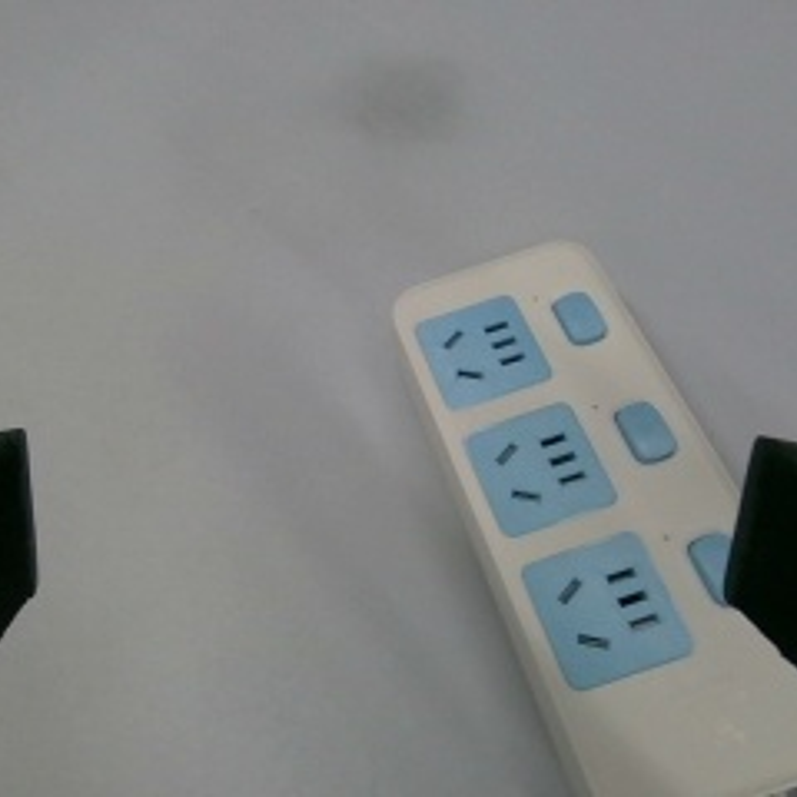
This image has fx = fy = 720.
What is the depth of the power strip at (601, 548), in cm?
20.0
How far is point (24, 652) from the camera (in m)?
0.237
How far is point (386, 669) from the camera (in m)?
0.216
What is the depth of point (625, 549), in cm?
19.3
